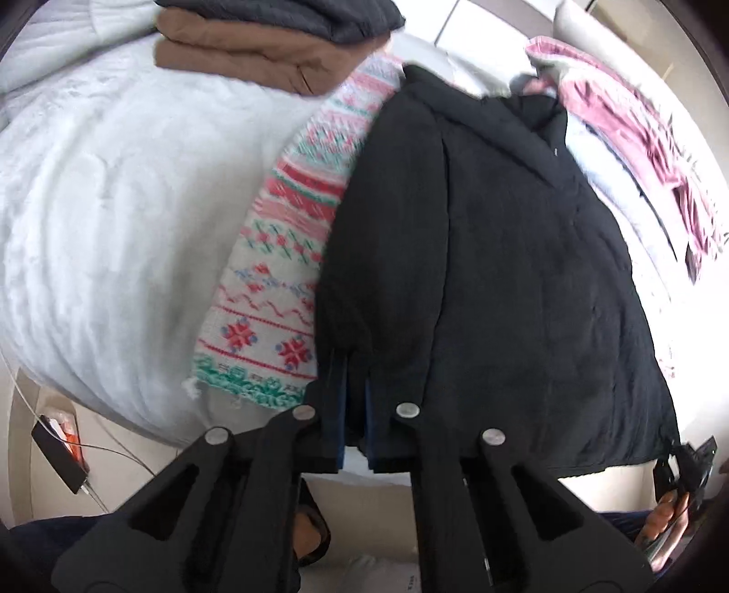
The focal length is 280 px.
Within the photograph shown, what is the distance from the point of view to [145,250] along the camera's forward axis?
0.468ft

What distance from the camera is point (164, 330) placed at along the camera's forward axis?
0.128m

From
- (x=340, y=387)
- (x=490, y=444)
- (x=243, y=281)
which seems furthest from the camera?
(x=243, y=281)

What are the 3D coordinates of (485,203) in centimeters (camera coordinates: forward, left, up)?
(26.2, -13.9, 9.1)

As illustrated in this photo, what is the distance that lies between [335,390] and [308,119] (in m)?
0.282

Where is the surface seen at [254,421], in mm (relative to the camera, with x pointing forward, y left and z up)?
(128, 51, -67)

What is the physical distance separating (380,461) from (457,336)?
0.130 m

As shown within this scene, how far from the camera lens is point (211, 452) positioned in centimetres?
6.0

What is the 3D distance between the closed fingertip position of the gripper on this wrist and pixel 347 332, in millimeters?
19

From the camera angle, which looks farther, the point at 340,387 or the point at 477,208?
the point at 477,208

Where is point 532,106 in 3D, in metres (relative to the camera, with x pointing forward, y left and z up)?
(0.504, -0.467, 0.480)

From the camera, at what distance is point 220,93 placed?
0.811ft

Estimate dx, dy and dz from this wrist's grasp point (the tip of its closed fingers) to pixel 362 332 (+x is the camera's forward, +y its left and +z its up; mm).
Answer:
(14, -5, 13)

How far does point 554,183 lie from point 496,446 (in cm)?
48.7

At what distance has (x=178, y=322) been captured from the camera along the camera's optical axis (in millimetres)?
133

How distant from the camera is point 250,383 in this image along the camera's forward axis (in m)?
0.131

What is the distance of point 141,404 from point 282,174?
0.187 metres

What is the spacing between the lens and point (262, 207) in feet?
0.597

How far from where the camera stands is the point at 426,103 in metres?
0.333

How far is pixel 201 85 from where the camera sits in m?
0.245

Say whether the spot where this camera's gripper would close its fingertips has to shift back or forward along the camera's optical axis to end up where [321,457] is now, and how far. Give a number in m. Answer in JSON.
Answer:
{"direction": "back", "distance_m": 0.065}

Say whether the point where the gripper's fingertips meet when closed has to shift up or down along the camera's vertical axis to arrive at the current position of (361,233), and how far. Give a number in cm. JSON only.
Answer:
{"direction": "up", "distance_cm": 7.1}

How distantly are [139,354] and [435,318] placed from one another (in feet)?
0.583

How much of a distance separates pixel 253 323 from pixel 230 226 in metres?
0.072

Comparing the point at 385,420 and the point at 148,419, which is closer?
the point at 385,420

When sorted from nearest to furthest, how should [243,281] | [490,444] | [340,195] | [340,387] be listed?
1. [490,444]
2. [340,387]
3. [243,281]
4. [340,195]

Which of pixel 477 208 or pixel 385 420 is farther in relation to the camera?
pixel 477 208
